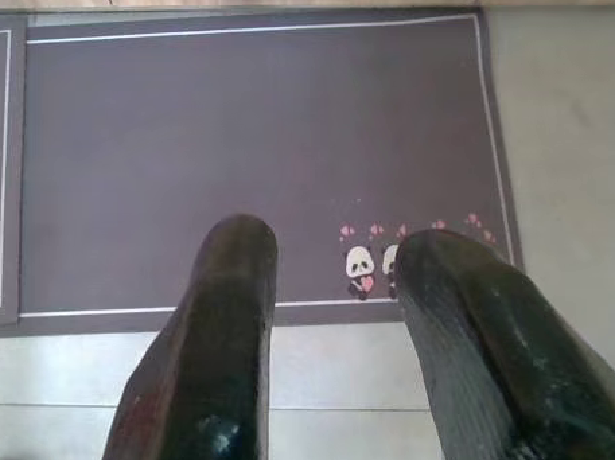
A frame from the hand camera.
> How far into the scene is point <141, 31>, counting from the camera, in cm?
The camera is 75.8 cm from point <141, 31>.
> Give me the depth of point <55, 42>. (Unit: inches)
Roughly 29.6 in from the viewpoint.
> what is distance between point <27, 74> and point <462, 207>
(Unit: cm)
That's roughly 62.4 cm.
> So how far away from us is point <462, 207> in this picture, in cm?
Maybe 72.0 cm.
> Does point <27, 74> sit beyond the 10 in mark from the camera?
yes
